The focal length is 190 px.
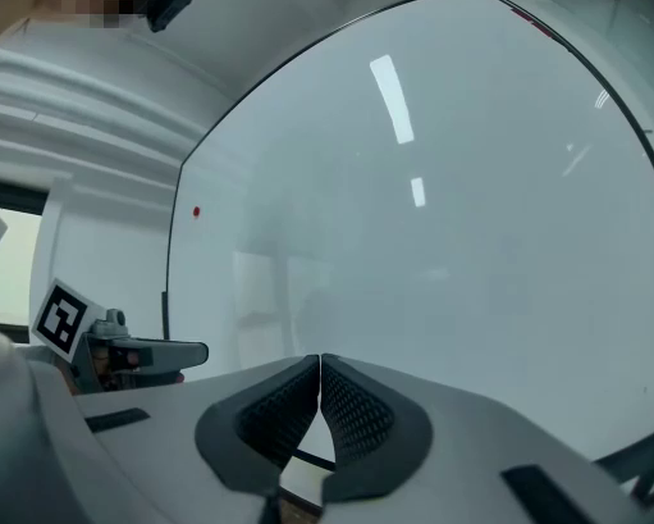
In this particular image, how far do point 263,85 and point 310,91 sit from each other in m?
0.25

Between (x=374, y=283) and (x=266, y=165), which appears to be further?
(x=266, y=165)

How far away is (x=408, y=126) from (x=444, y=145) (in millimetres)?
55

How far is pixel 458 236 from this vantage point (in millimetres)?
171

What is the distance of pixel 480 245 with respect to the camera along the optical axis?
0.16 meters

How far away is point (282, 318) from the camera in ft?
0.90

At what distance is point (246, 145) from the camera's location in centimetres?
39.8

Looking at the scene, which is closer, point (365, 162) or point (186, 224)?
point (365, 162)

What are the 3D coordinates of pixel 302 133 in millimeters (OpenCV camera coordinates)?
(-42, -225, 302)

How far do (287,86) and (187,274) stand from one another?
1.836ft

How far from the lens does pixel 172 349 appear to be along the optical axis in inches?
6.09

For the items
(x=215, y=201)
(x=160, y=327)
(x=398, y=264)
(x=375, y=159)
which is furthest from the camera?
(x=160, y=327)

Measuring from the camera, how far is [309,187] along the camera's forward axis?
277mm

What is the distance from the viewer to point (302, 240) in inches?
10.68

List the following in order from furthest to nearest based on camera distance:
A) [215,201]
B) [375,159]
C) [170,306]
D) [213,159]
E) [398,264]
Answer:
1. [170,306]
2. [213,159]
3. [215,201]
4. [375,159]
5. [398,264]

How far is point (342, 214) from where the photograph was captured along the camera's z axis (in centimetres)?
24.3

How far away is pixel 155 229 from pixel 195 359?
4.512ft

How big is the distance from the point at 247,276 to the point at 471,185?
34.8 cm

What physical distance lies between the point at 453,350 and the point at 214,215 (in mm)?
522

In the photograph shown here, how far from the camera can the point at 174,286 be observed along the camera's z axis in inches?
21.25

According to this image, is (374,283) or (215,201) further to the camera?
(215,201)

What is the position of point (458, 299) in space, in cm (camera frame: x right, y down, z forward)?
(12.7, 3.6, 16.5)

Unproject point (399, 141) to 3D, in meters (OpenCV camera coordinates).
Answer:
(0.092, -0.150, 0.211)
